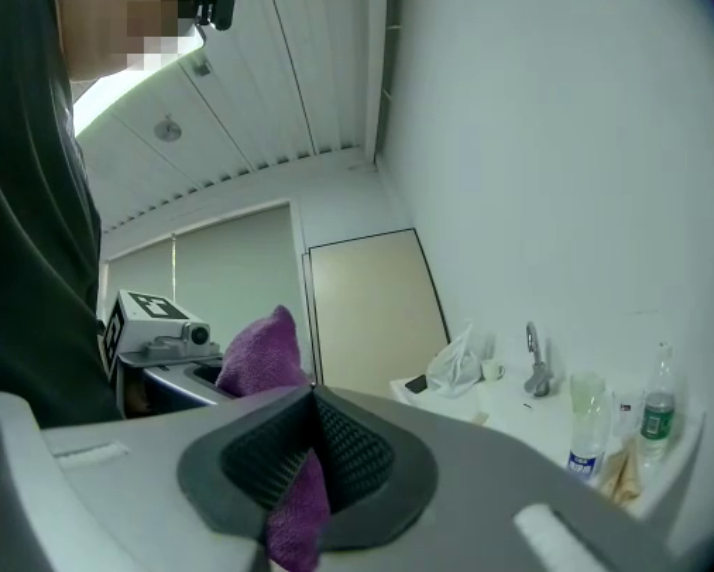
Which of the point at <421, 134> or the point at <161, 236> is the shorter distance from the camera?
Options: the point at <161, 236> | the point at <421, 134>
the point at <421, 134>

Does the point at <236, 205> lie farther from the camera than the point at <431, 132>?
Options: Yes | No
Yes

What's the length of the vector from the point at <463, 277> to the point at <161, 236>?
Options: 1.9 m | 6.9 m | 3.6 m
3.6 m

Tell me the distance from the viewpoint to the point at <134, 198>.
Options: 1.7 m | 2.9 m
1.7 m

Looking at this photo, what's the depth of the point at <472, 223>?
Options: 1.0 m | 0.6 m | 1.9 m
1.0 m

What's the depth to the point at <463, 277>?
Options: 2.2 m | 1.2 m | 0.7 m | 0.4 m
1.2 m

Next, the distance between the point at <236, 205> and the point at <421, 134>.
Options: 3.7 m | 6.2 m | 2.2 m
2.2 m

